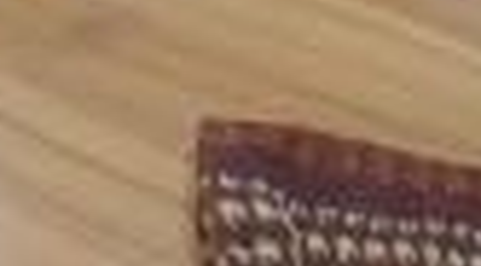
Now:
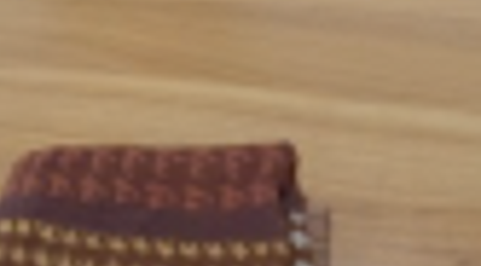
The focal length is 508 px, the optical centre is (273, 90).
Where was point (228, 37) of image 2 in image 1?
[473, 6]
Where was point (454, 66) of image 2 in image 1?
out of view
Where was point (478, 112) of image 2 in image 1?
out of view
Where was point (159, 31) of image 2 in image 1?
out of view
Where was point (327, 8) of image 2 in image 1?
out of view
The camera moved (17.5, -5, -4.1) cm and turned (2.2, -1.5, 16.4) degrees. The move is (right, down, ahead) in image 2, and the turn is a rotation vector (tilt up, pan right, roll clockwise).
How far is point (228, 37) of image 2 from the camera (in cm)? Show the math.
Match in image 1: (473, 6)
Lens distortion: too large to triangulate
Depth by eye ≈ 40.3 cm
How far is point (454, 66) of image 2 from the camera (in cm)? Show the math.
Match in image 1: out of view, so can't triangulate
Depth by eye ≈ 36.5 cm
